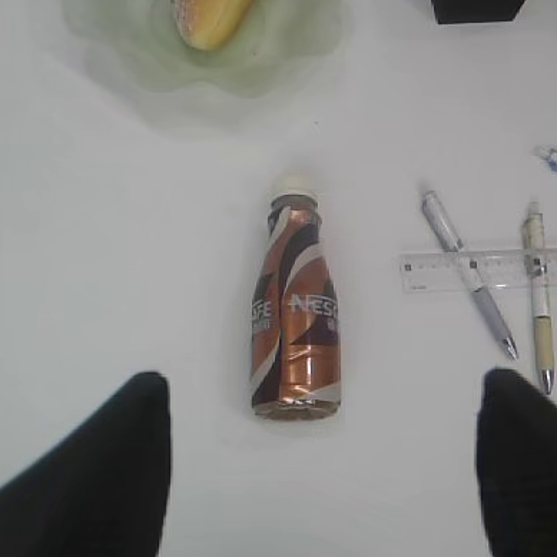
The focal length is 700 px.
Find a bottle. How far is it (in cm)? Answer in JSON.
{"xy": [297, 312], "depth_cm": 43.6}
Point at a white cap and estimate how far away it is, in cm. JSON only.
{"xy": [292, 183], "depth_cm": 48.9}
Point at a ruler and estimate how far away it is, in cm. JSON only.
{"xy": [430, 272], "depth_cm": 51.7}
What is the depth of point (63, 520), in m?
0.07
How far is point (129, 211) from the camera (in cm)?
50.4
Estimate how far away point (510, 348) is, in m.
0.50
